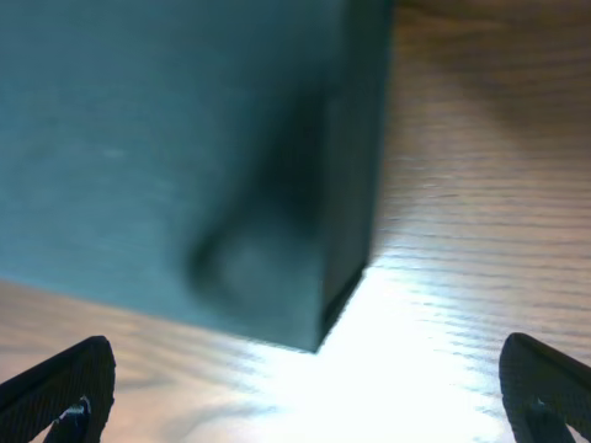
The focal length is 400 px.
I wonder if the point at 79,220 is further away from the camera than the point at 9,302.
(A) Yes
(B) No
B
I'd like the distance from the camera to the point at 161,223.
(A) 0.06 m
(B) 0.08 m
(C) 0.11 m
C
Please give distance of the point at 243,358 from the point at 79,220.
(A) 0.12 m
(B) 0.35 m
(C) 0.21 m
A
